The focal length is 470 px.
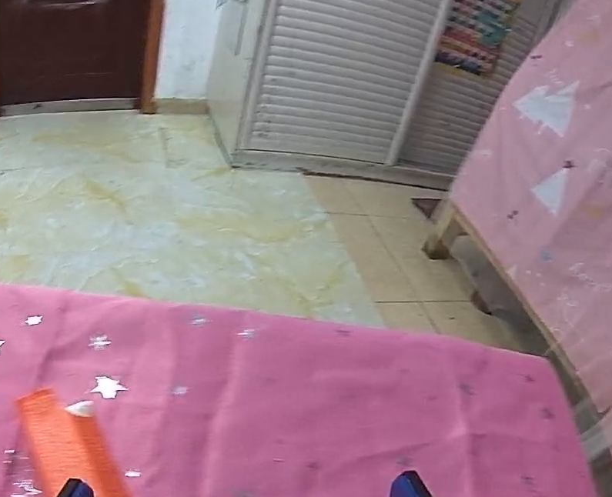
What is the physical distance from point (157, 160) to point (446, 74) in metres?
1.337

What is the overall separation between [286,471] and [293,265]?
53.31 inches

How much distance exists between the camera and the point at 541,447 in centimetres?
26.9

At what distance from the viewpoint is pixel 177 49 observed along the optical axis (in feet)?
7.048

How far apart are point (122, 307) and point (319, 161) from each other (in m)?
1.874

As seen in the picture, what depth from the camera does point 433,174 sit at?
7.647 feet

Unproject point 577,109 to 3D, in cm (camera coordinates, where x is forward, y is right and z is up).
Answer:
(125.8, 84.1, 47.6)

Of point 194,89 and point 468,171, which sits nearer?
point 468,171

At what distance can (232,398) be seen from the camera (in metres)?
0.236

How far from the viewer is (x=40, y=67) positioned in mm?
1952

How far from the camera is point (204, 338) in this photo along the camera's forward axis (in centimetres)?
26.2

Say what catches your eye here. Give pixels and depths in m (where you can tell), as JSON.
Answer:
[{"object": "orange box", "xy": [86, 471]}, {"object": "pink starry tablecloth", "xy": [313, 455], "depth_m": 0.223}]

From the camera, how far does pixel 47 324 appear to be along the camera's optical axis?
0.776 ft

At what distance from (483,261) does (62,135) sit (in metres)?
1.838

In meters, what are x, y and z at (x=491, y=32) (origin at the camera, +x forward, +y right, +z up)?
(1.939, 0.876, 1.047)

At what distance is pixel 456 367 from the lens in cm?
30.1

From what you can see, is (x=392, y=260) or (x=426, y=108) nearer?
(x=392, y=260)

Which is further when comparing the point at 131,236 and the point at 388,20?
the point at 388,20
